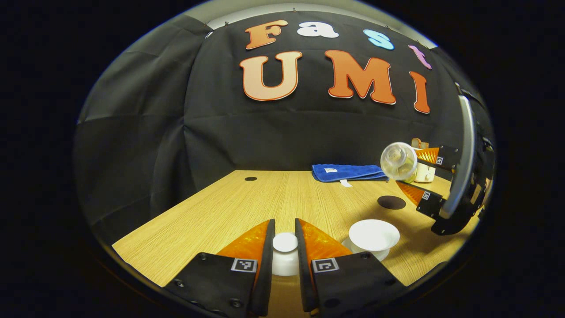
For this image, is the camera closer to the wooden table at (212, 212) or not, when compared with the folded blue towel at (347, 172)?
yes

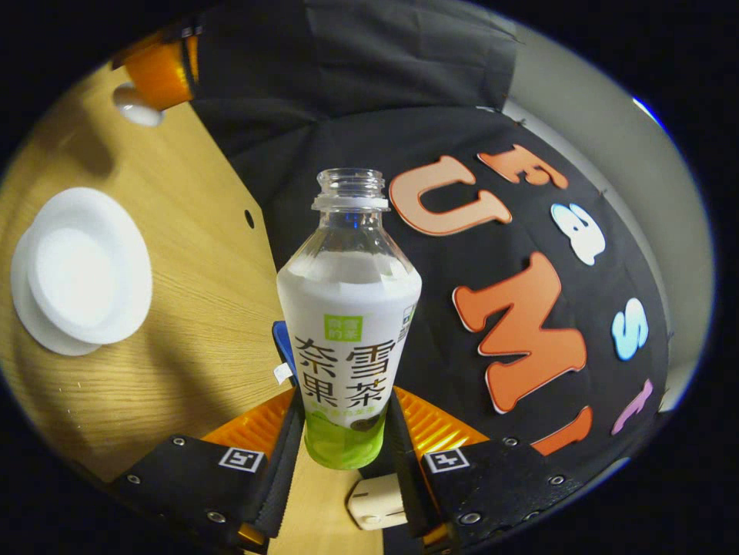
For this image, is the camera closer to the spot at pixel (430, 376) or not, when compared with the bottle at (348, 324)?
no

